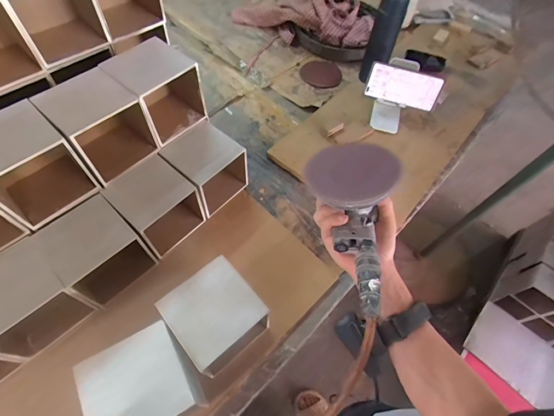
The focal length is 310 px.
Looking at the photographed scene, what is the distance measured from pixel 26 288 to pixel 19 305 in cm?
2.1

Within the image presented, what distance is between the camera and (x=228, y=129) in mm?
745

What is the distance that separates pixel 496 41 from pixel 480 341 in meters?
1.07

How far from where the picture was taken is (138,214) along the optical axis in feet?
1.62

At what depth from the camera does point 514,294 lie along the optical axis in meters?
1.19

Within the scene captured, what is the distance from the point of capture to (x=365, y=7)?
1066mm

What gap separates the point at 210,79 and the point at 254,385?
738 millimetres

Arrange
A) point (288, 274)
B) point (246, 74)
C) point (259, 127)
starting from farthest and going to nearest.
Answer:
point (246, 74) > point (259, 127) > point (288, 274)

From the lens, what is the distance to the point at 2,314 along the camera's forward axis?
402mm

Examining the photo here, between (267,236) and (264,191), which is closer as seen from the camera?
(267,236)

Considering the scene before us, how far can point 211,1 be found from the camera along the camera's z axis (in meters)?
1.08

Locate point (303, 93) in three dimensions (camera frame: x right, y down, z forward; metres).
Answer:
(0.069, -0.304, 0.835)

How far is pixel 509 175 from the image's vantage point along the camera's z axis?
1629 millimetres

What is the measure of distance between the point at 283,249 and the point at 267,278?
0.06 m

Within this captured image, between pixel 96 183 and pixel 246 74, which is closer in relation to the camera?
pixel 96 183

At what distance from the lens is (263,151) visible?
0.72 meters

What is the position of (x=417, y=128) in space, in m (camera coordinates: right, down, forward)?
(0.350, -0.197, 0.781)

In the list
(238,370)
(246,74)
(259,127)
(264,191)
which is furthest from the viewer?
(246,74)

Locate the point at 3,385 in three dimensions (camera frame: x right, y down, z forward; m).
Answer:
(-0.388, 0.251, 0.443)

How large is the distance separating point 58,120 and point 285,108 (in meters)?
0.51

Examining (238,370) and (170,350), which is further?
(238,370)

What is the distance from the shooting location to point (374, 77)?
2.379ft

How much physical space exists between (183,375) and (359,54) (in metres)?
0.88
